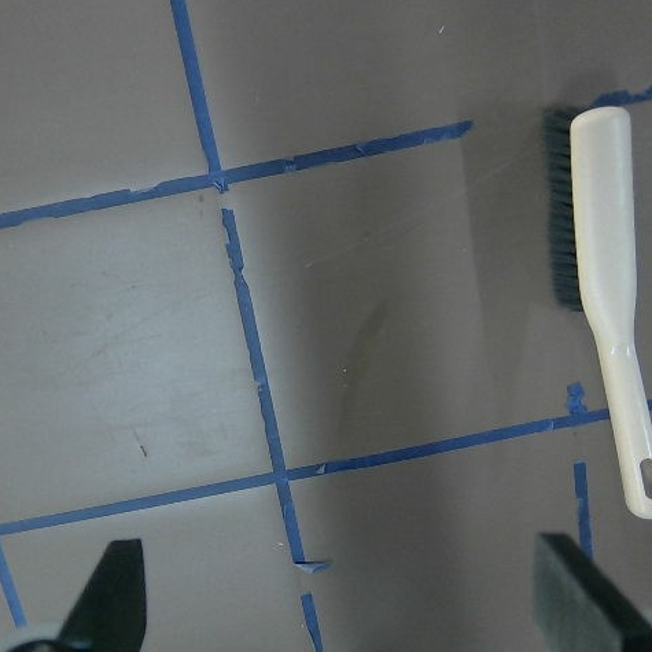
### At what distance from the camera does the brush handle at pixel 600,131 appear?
About 409 millimetres.

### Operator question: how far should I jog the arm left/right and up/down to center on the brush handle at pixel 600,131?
Right: 191 millimetres, then up: 155 millimetres.

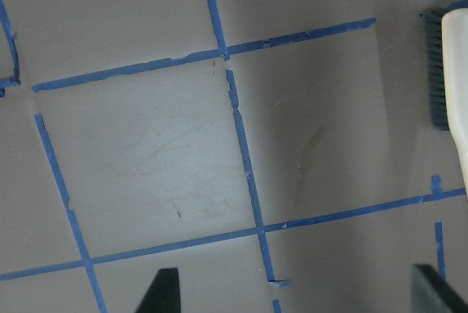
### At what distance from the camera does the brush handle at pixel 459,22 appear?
About 408 millimetres.

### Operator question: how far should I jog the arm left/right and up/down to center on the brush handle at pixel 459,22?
Right: 200 millimetres, then up: 158 millimetres.

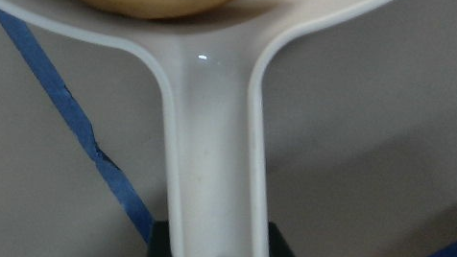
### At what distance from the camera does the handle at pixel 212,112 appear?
About 143 millimetres.

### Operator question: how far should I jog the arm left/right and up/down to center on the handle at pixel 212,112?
Left: 2 millimetres, then up: 53 millimetres.

